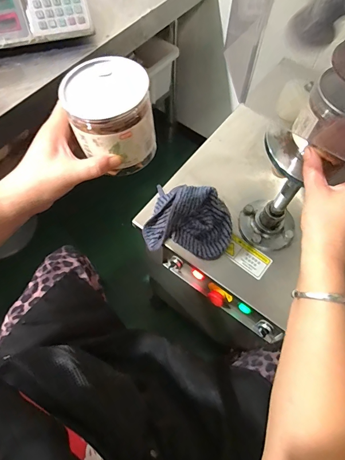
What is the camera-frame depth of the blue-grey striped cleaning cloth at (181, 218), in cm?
62.0
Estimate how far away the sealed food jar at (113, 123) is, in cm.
34.4
